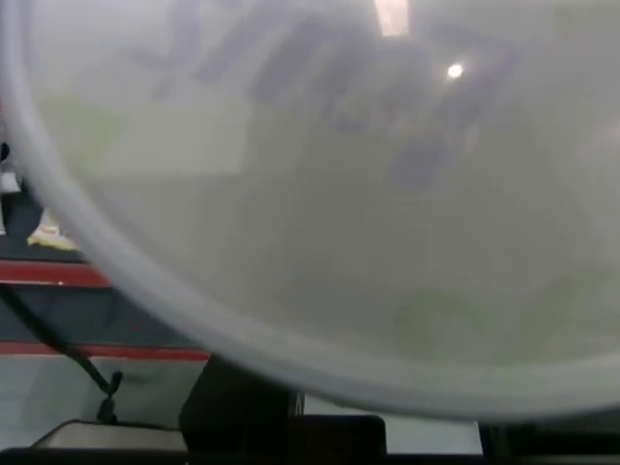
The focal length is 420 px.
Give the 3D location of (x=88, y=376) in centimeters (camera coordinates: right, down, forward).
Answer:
(-54.9, 35.9, 109.6)

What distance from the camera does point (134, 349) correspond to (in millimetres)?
1050

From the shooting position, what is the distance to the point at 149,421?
1.074 meters

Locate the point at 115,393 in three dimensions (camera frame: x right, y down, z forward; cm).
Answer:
(-48.1, 40.0, 108.9)

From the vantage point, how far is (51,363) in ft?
3.637

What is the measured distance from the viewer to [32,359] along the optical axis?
111.4cm

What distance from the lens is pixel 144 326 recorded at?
3.481 feet

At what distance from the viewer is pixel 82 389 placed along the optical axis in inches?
42.77

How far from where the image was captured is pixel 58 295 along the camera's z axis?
1085 mm

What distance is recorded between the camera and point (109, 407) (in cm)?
106.0

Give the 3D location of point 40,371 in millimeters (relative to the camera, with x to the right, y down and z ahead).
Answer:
(-665, 345, 1101)

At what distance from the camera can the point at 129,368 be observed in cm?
111.0
